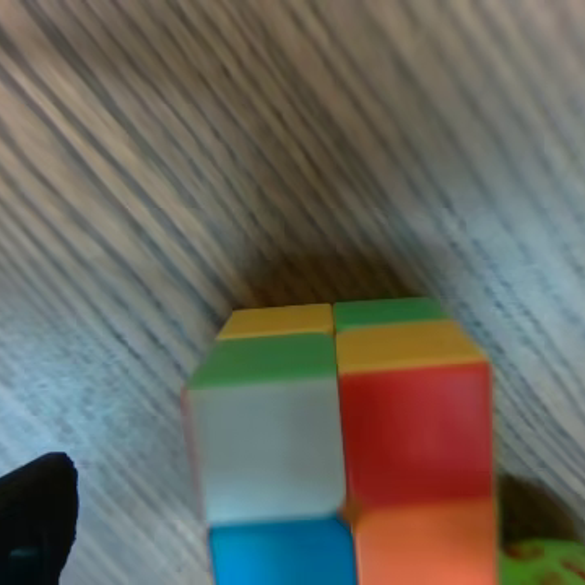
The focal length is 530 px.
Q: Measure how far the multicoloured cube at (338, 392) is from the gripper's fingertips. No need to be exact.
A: 0.02 m.
